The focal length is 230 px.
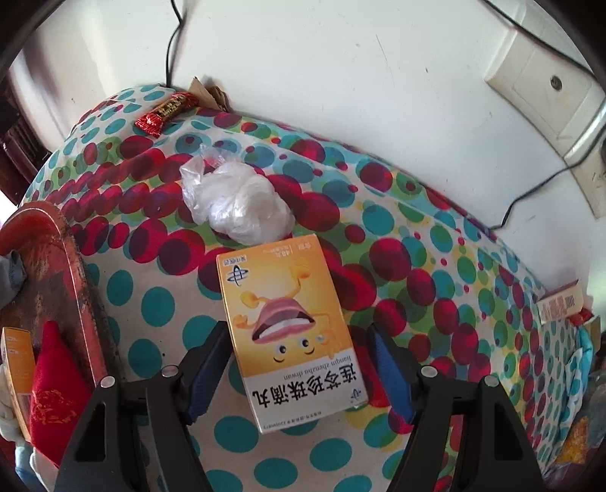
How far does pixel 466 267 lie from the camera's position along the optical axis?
155mm

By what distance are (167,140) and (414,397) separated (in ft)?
0.79

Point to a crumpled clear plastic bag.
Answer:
[236, 206]

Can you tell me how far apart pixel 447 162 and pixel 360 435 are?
0.20 meters

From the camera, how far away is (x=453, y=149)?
5.33 inches

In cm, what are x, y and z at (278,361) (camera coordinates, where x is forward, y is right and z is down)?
(9.0, -0.9, 4.1)

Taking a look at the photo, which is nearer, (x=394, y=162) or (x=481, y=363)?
(x=481, y=363)

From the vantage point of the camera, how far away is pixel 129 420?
54 mm

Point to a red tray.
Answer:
(56, 265)

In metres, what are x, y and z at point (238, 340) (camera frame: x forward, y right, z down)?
(0.092, -0.026, 0.033)

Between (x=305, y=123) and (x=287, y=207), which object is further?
(x=305, y=123)

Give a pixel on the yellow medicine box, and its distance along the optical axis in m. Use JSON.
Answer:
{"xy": [290, 329], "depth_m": 0.096}

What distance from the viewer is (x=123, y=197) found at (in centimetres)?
14.1

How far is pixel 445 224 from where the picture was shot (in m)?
0.17

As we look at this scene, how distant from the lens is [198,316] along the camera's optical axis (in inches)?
4.75

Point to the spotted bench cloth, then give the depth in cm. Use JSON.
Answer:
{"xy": [435, 265], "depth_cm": 15.1}

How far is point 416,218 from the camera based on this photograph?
6.43 inches

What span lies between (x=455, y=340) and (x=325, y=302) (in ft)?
0.36

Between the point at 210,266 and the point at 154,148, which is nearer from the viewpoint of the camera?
the point at 210,266

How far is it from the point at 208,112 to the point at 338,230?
17.7 cm

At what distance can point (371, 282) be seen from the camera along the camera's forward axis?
0.461 ft
